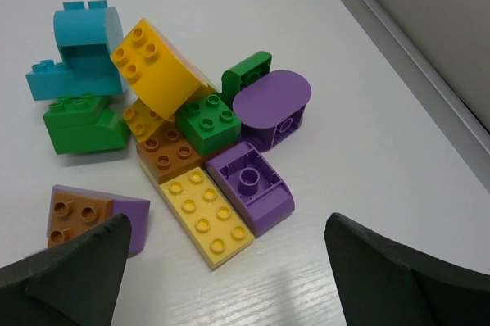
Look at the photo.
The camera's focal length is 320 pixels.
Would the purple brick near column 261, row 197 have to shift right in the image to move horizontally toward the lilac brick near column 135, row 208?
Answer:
No
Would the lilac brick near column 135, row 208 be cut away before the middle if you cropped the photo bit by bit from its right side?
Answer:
No
